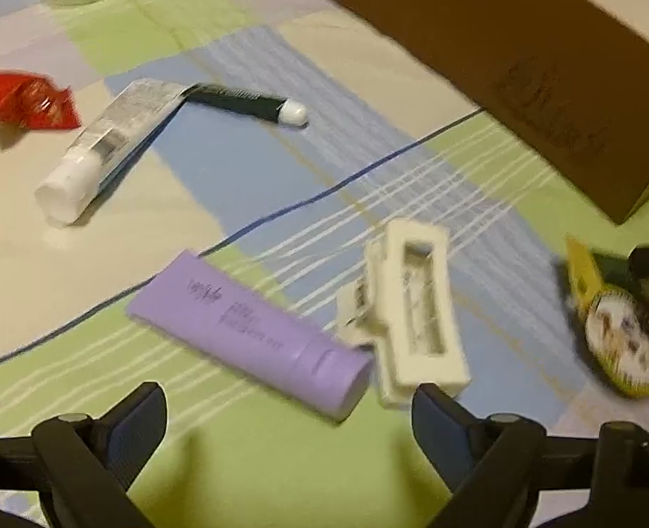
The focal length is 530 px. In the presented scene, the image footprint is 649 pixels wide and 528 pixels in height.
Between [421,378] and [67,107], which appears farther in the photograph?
[67,107]

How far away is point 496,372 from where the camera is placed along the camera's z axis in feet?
0.772

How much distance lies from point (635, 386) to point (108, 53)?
1.310 ft

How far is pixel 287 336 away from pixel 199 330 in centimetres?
3.8

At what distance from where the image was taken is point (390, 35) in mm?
410

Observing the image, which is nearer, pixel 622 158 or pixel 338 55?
pixel 622 158

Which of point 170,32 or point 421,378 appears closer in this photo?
point 421,378

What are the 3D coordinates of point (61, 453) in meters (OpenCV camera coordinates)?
(-0.045, 0.033, 0.080)

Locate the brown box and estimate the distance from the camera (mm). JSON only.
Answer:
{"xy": [537, 49], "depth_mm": 304}

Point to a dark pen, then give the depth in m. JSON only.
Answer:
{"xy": [245, 100], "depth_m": 0.320}

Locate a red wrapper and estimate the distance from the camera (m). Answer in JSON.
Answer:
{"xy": [23, 100], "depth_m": 0.276}

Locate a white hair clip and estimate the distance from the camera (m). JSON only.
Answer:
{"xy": [420, 307], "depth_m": 0.227}

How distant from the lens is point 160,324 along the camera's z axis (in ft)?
0.728

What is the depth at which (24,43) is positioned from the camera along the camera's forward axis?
0.353 m

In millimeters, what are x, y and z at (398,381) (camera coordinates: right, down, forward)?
(29, 45, 202)

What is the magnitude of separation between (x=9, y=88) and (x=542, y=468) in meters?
0.326

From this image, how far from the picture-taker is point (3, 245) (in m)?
0.239

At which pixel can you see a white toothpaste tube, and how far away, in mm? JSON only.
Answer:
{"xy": [108, 142], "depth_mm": 264}

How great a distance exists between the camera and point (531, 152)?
34.6 centimetres

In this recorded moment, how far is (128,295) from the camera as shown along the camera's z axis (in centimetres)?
23.4

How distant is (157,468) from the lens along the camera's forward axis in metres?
0.188

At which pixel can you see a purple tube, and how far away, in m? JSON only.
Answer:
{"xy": [248, 332], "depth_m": 0.209}

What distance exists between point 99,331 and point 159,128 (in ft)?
0.470
